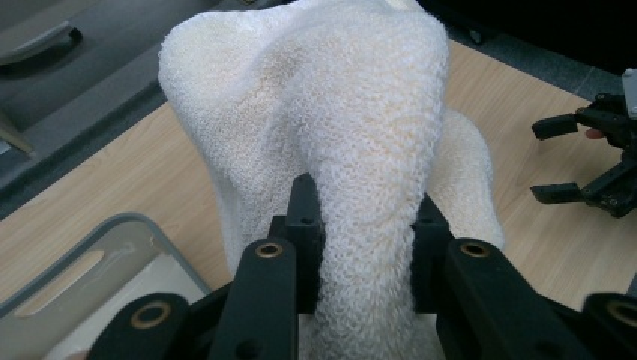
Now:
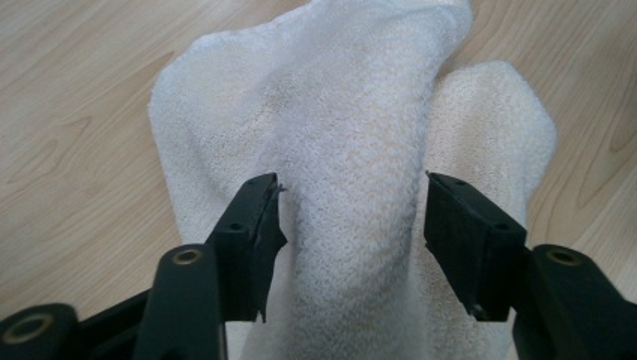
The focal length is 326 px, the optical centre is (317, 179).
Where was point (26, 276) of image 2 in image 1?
[215, 247]
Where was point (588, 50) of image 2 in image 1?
[507, 129]
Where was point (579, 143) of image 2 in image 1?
[499, 181]
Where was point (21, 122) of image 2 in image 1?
[204, 174]
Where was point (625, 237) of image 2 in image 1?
[520, 230]
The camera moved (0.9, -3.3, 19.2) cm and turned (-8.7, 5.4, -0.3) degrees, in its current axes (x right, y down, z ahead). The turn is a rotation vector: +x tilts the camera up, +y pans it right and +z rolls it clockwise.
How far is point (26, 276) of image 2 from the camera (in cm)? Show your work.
Match in image 1: (215, 247)
Lens distortion: small
Without the rotation = (215, 247) rotated by (8.7, -5.4, 0.3) degrees = (182, 197)
Disparity in x = 182 - 26 = 156 px
Pixels from centre = 182 - 317 = -135 px
Depth = (focal length * move right - pixels from centre * move ahead) / disparity = (326 * 0.9 - (-135) * 19.2) / 156 = (293.4 - (-2592)) / 156 = 2885.4 / 156 = 18.5 cm
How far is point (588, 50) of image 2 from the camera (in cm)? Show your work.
Match in image 1: (507, 129)
Lens distortion: small
Without the rotation = (507, 129) rotated by (8.7, -5.4, 0.3) degrees = (474, 81)
Disparity in x = 474 - 588 = -114 px
Pixels from centre = 474 - 317 = 157 px
Depth = (focal length * move right - pixels from centre * move ahead) / disparity = (326 * 0.9 - 157 * 19.2) / (-114) = (293.4 - 3014.4) / (-114) = -2721 / (-114) = 23.9 cm
